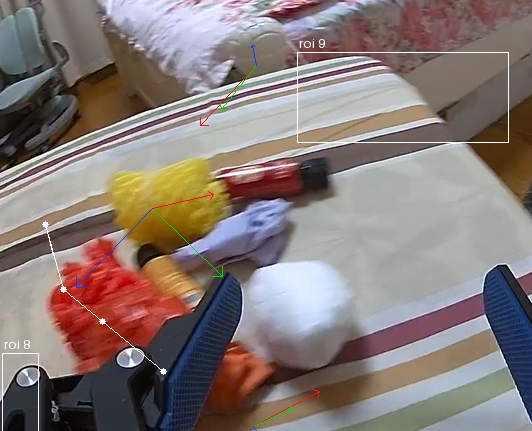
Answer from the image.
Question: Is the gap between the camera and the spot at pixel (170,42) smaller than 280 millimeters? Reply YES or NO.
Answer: NO.

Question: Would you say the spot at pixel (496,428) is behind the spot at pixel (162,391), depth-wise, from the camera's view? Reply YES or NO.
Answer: YES.

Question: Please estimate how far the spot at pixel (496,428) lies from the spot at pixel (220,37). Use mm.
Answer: 642 millimeters.

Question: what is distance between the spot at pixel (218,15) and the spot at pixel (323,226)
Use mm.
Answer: 572 millimeters.

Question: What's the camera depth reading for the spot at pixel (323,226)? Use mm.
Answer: 229 millimeters.

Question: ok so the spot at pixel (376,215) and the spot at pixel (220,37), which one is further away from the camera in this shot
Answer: The spot at pixel (220,37).

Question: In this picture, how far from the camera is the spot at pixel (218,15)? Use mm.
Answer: 650 millimeters.

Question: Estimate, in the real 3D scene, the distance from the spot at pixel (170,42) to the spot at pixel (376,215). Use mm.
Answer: 632 millimeters.

